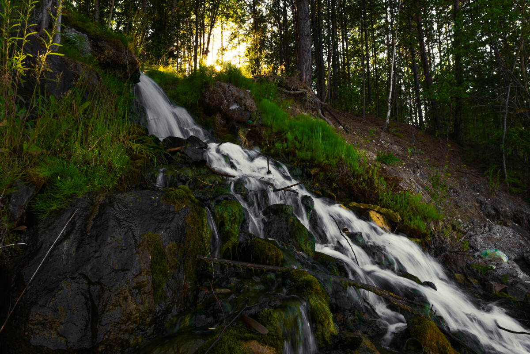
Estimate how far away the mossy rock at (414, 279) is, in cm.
418.4
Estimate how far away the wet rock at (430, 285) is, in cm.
417.2
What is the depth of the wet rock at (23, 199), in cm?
210.9
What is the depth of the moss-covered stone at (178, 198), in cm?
273.8
